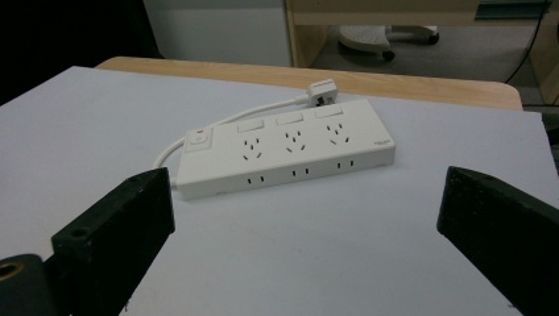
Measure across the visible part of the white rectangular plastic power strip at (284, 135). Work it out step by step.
Physical size ≈ 25.3 cm
Opposite edges: (157, 159), (379, 118)
Apparent size = √((379 − 157)² + (159 − 118)²) = 226 px
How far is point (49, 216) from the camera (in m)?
0.301
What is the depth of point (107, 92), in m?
0.503
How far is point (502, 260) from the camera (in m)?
0.072
